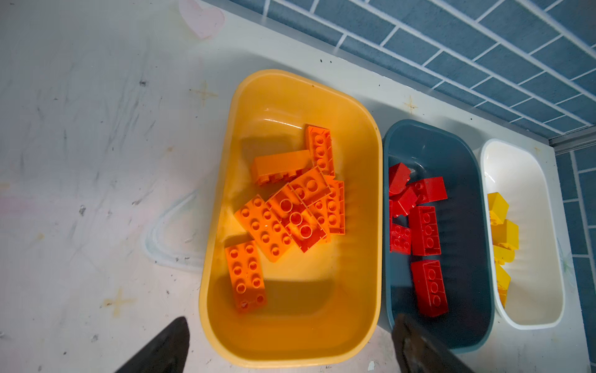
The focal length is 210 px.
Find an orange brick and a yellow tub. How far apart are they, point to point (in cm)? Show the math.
Orange brick: pixel (245, 268), depth ≈ 21.7 cm
Yellow tub: pixel (313, 327), depth ≈ 22.6 cm
Difference across the image ≈ 9.4 cm
Depth difference = 22.6 - 21.7 = 0.9 cm
Straight-line distance = √(difference across the image² + depth difference²) = √(9.4² + 0.9²) = 9.4 cm
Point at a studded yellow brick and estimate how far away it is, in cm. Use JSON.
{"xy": [497, 204], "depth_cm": 34.5}
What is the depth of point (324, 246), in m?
0.262
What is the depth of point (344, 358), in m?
0.182
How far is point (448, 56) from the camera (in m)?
0.360
